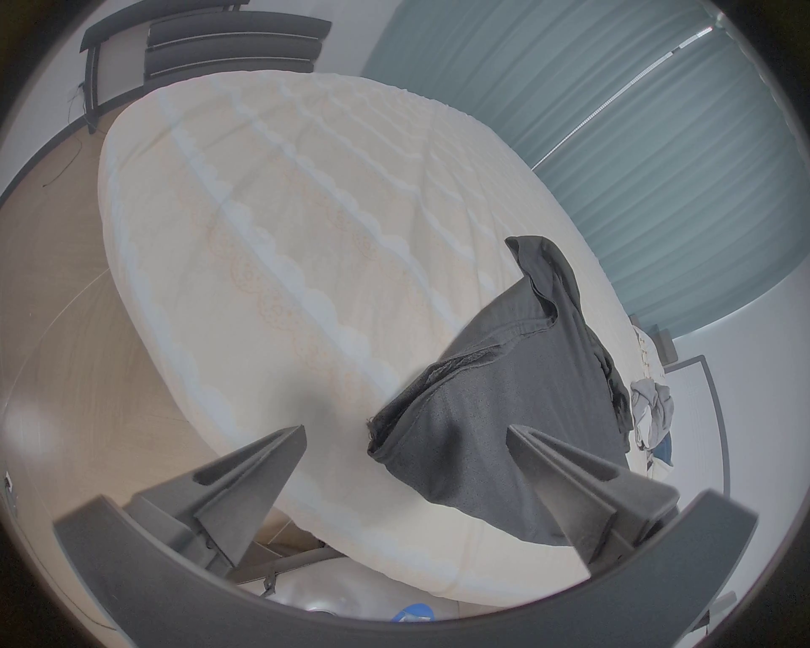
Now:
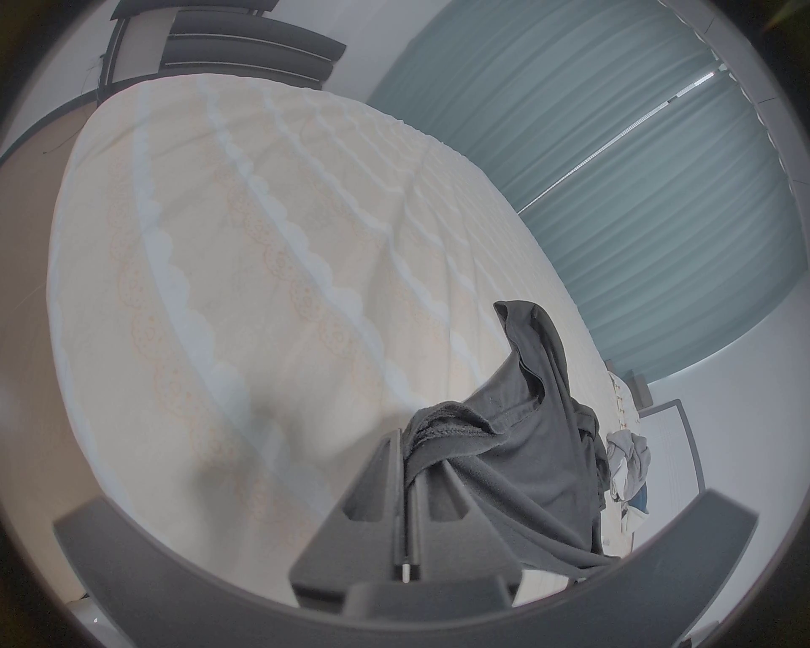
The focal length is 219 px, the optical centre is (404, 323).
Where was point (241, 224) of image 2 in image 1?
[303, 192]
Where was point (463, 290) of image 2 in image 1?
[484, 237]
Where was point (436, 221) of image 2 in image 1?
[453, 181]
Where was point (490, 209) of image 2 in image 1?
[501, 167]
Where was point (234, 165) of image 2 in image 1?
[280, 147]
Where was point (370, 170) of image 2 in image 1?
[389, 141]
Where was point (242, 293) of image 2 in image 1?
[318, 241]
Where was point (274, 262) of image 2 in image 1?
[336, 218]
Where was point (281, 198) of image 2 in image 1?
[327, 171]
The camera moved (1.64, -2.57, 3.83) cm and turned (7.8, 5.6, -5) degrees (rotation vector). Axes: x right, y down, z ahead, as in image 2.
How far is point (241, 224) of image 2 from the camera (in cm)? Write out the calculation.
Same point in image 1: (303, 192)
Lens distortion: too large to triangulate
Depth by eye ~ 10.6 cm
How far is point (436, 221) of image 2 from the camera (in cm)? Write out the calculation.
Same point in image 1: (453, 181)
Lens distortion: too large to triangulate
Depth by eye ~ 26.1 cm
